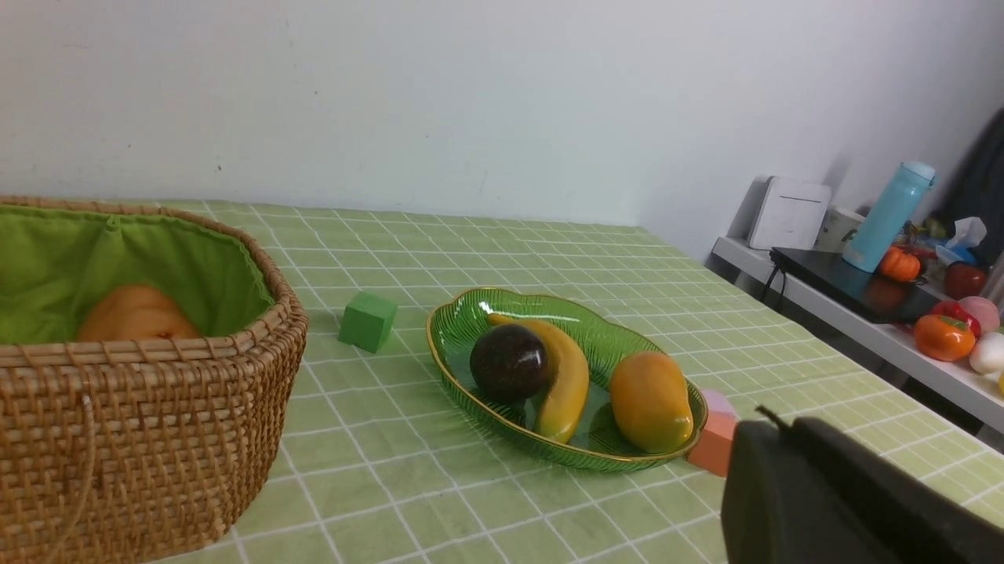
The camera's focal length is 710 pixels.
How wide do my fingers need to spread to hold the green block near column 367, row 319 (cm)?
4.0 cm
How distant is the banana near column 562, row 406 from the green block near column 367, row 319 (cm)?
18.0 cm
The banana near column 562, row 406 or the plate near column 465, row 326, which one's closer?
the banana
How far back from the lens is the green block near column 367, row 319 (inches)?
23.3 in
